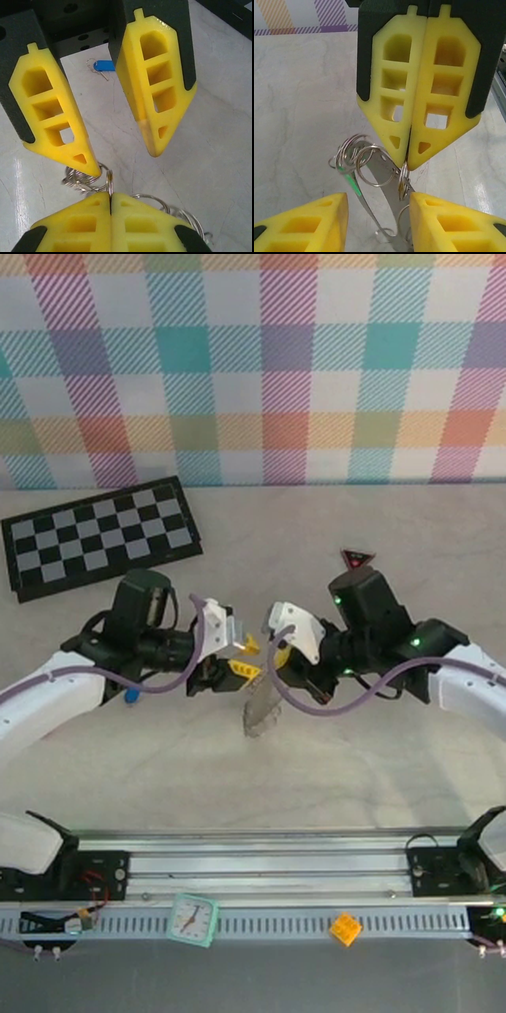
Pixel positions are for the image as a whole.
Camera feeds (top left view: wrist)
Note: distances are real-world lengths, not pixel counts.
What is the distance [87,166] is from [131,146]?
20.1 cm

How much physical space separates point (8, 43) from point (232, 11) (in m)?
0.427

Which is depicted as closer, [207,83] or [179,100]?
[179,100]

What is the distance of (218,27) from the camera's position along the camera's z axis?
0.404m

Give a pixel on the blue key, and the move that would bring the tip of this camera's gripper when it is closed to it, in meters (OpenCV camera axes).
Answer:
(103,65), offset (-0.032, -0.138, 0.255)

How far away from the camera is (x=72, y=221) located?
6.9 cm

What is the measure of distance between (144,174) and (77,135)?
20.4 cm

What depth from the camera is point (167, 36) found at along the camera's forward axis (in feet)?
0.283

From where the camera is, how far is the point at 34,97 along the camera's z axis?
0.081 meters

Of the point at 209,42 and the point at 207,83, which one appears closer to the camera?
the point at 207,83

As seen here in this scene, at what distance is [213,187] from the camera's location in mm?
276

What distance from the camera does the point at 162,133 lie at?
9.9 cm

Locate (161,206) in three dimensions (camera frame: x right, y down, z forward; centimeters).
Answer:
(4.4, 10.1, 26.2)

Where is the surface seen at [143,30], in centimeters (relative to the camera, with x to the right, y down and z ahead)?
(0.7, -3.8, 8.4)

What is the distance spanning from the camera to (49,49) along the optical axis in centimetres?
7.9

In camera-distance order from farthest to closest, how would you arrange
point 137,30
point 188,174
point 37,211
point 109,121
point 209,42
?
point 209,42
point 109,121
point 188,174
point 37,211
point 137,30

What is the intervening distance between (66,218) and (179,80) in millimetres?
72

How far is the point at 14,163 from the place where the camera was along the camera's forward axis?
0.274 metres
